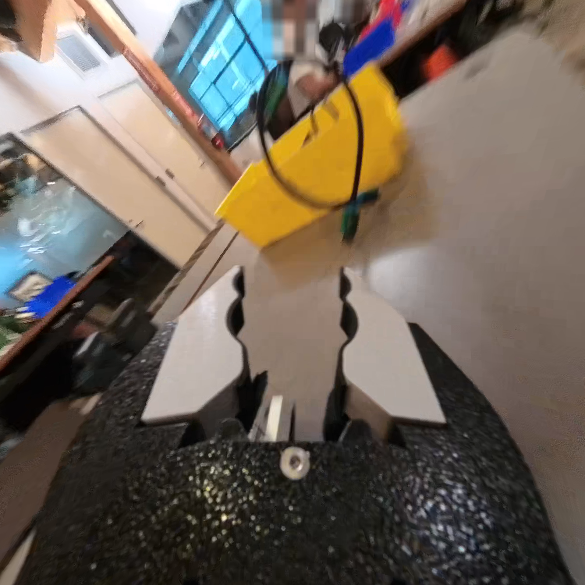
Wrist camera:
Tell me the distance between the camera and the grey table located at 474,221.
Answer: 207 mm
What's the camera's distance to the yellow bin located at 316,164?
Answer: 329 mm
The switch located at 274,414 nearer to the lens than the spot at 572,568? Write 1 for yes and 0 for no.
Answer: 0
